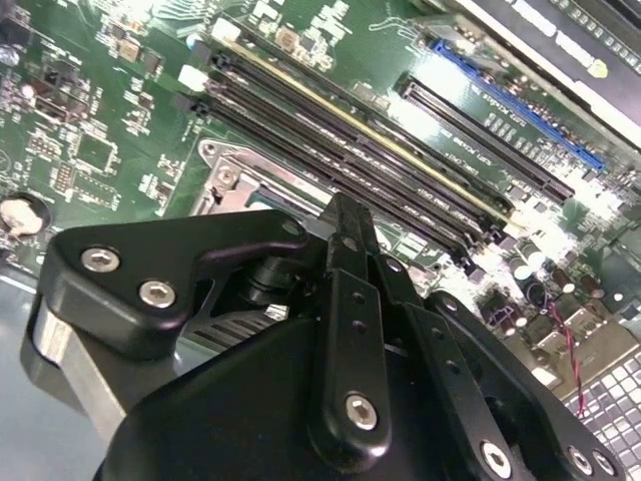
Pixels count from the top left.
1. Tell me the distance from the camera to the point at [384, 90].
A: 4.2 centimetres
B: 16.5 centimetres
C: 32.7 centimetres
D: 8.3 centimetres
B
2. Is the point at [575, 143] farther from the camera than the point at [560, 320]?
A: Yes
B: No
B
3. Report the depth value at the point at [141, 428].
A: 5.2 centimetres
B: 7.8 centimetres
A
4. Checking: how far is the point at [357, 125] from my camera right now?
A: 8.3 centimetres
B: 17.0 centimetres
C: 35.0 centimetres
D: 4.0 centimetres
B
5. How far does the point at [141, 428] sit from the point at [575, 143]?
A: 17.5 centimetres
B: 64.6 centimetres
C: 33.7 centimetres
A
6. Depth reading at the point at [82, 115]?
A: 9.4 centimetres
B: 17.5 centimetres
B
